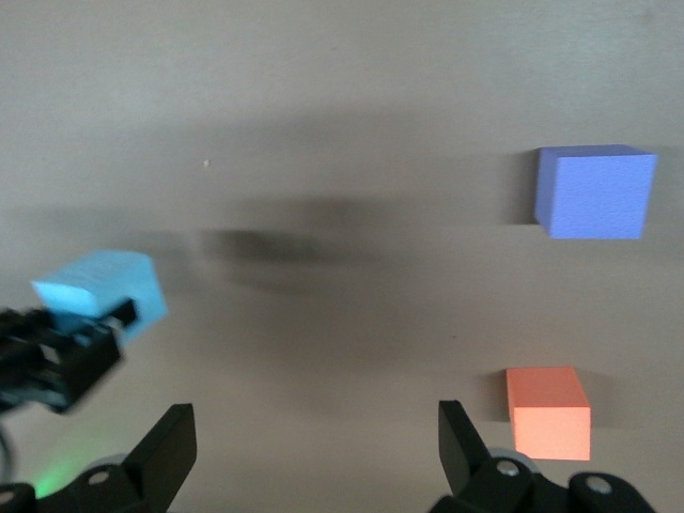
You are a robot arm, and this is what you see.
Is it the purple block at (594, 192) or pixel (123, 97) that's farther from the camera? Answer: Pixel (123, 97)
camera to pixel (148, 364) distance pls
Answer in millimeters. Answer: 537 mm
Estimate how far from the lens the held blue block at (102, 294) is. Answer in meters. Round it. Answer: 0.32 m
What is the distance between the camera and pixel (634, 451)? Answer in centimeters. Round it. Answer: 43 cm
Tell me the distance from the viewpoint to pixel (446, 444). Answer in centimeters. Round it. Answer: 14 cm
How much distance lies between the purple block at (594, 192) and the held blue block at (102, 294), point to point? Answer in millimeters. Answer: 374 mm
